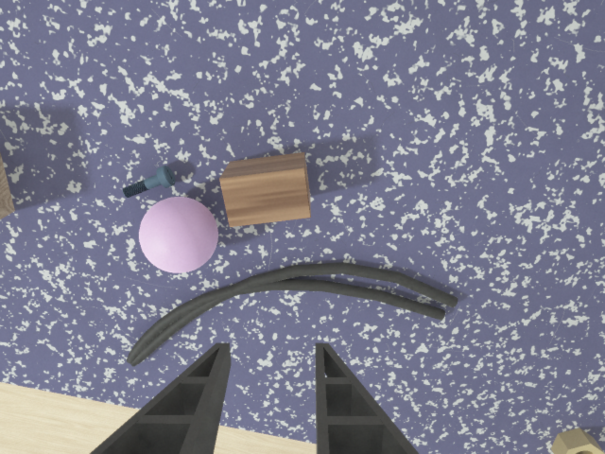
Forward gap along the approach axis between gripper tips and the nut? No need to be exact. Don't use digits.
Answer: thirteen centimetres
How far past the fingertips, in the pointing direction, is point 111,396? No need to be exact. Don't use digits.
Answer: fourteen centimetres
how far sideways is the block at 266,189 from the tool tip
No need to be exact. Don't use digits.
Answer: one centimetre left
tcp to the ball along the approach axis, how far
No need to be exact. Don't use digits.
Answer: ten centimetres
Euclidean distance, fingertips → the bolt? No need to be exact. Don't use digits.
Answer: fifteen centimetres
Which vertical way does the arm shift, in its camera's picture, to aim straight at the nut?
Answer: down
Tell me how much farther the gripper must advance to line up with the block at 266,189. No need to be exact. Don't use digits.
Answer: ten centimetres
Vertical offset of point 387,365 w.r.t. gripper axis, gripper frame. No need to be exact. Don't use digits.
Answer: twelve centimetres down
